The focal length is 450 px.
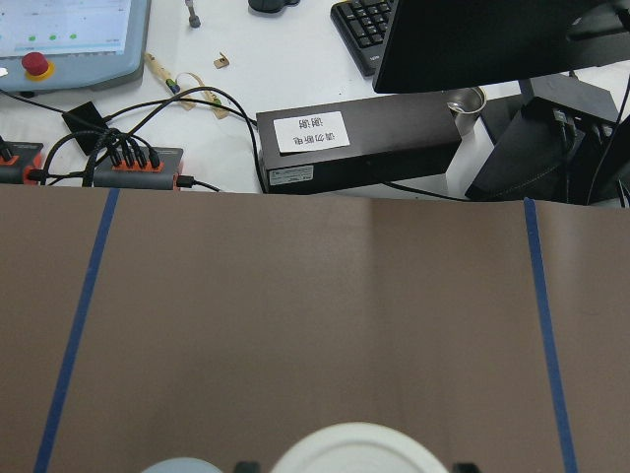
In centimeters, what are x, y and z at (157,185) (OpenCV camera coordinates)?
(-18.3, -5.7, 52.5)

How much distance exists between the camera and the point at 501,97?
62.8 centimetres

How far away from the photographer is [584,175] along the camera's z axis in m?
0.54

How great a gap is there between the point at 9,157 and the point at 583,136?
0.69 metres

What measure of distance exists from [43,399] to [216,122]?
0.38 m

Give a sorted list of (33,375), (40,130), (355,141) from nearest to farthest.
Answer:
1. (33,375)
2. (355,141)
3. (40,130)

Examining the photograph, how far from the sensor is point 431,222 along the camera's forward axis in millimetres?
432

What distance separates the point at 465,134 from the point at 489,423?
14.80 inches

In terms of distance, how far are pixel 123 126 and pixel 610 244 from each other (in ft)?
1.88

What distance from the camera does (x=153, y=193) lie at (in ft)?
1.43

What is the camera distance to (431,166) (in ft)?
1.81

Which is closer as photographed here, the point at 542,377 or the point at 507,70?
the point at 542,377

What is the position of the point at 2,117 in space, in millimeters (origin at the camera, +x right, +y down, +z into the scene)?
(-410, -153, 592)

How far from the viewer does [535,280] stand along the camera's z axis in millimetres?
409

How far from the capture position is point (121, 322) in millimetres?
384

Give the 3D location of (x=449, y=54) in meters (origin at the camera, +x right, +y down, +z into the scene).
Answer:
(0.122, -0.165, 0.416)

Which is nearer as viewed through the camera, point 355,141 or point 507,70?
point 507,70

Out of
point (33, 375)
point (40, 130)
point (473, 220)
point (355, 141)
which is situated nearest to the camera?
point (33, 375)

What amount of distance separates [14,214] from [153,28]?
0.38 m

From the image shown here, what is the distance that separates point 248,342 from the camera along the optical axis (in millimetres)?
380

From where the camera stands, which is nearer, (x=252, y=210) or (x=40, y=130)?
(x=252, y=210)

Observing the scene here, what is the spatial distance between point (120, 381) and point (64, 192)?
0.630ft

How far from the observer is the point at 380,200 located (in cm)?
44.0
